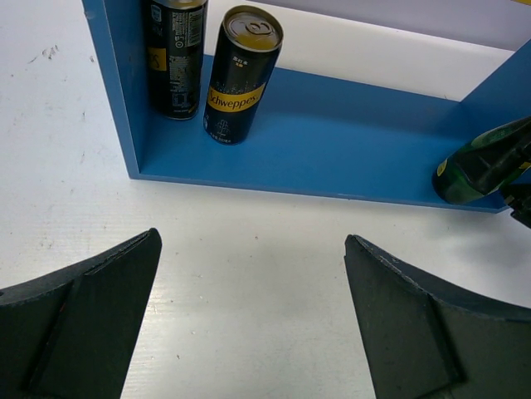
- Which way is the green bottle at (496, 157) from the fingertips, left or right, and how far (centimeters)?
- The TCP must translate sideways to align with the green bottle at (496, 157), by 23.5 cm right.
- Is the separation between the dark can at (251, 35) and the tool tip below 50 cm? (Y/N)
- Y
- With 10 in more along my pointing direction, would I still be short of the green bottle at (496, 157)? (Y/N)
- N
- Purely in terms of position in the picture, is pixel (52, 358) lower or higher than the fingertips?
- Pixel (52, 358) is lower in the picture.
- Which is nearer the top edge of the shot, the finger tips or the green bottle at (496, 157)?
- The green bottle at (496, 157) is nearer the top of the shot than the finger tips.
